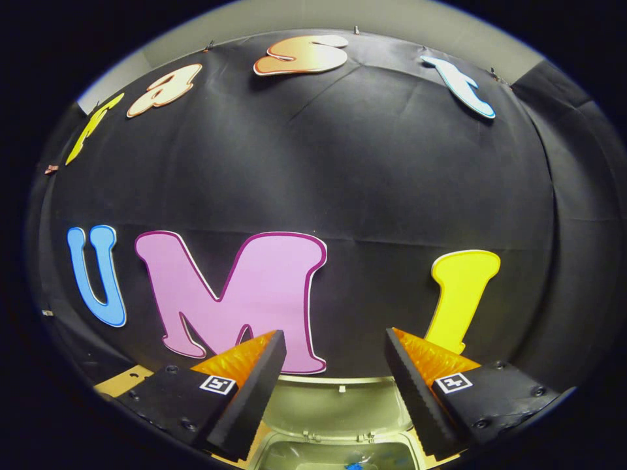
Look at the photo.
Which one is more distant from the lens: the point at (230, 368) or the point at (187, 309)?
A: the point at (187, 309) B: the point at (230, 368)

A

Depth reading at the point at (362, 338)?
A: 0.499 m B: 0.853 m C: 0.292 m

C

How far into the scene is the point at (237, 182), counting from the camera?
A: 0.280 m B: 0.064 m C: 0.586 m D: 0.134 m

A

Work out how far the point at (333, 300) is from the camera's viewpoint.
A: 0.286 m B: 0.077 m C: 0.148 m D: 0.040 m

A

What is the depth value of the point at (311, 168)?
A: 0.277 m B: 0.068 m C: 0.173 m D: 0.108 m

A

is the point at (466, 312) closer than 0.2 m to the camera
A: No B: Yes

A

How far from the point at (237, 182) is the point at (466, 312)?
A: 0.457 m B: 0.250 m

A

